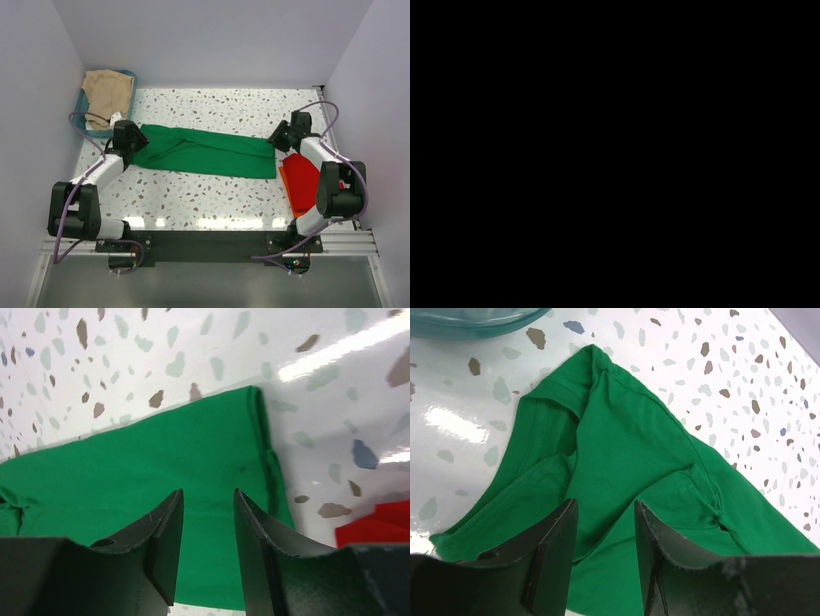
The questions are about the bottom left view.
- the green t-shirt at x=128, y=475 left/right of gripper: left
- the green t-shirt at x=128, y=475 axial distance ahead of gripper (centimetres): 7.0
